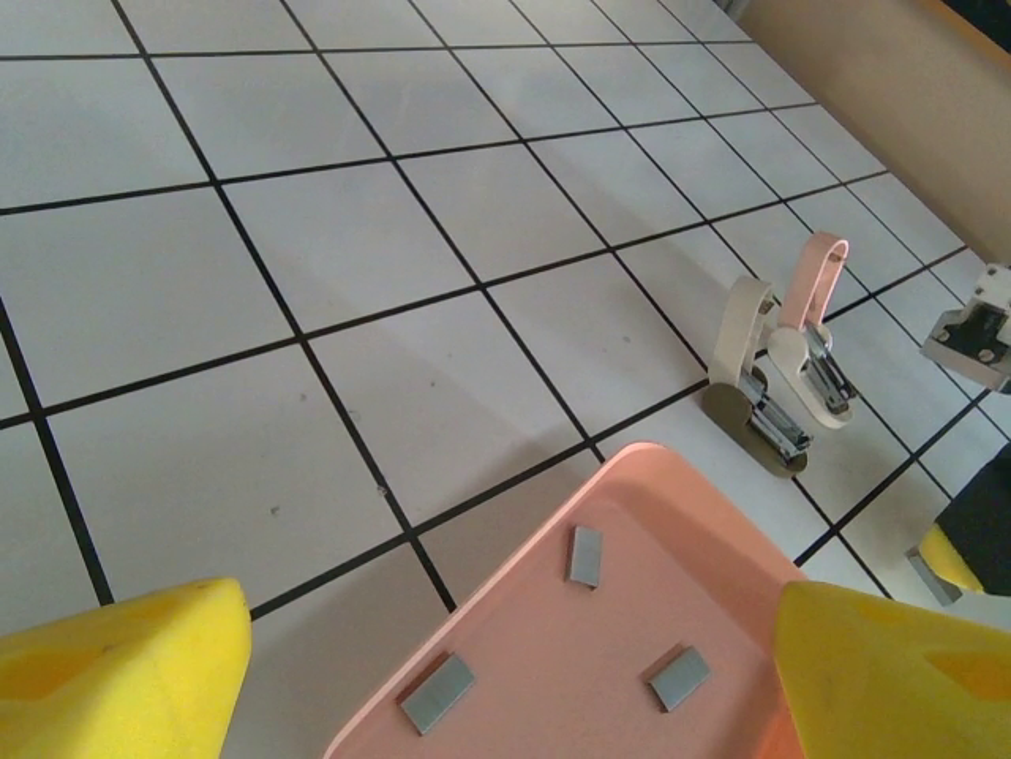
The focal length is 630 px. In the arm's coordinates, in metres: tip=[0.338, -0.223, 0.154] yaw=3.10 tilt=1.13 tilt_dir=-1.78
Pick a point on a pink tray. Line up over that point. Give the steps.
Pink tray: at (559, 655)
Where the gripper would land: (359, 733)
Offset right in the picture ≈ 0.073 m
Offset up in the picture ≈ 0.030 m
Picture right, in the arm's axes = (cos(yaw), sin(yaw)) = (cos(3.10), sin(3.10)) = (-0.999, 0.042)
Picture up, in the arm's axes = (-sin(yaw), cos(yaw)) = (-0.042, -0.999)
Move = offset right × picture right + offset up × picture up = 0.073 × (-0.999, 0.042) + 0.030 × (-0.042, -0.999) = (-0.074, -0.027) m
Target = tip + move = (0.338, -0.223) + (-0.074, -0.027) = (0.264, -0.250) m
Length of the move = √((-0.074)² + (-0.027)²) = 0.079 m
Lined up to begin with (within 0.02 m)? 0.079 ≥ 0.02, so no
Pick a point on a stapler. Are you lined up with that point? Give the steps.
Stapler: at (801, 340)
Where the gripper would land: (359, 733)
Offset right in the picture ≈ 0.223 m
Offset up in the picture ≈ 0.207 m
Picture right, in the arm's axes = (cos(yaw), sin(yaw)) = (cos(3.10), sin(3.10)) = (-0.999, 0.042)
Picture up, in the arm's axes = (-sin(yaw), cos(yaw)) = (-0.042, -0.999)
Move = offset right × picture right + offset up × picture up = 0.223 × (-0.999, 0.042) + 0.207 × (-0.042, -0.999) = (-0.231, -0.197) m
Target = tip + move = (0.338, -0.223) + (-0.231, -0.197) = (0.107, -0.420) m
Length of the move = √((-0.231)² + (-0.197)²) = 0.304 m
Lined up (within 0.02 m)? 0.304 ≥ 0.02, so no
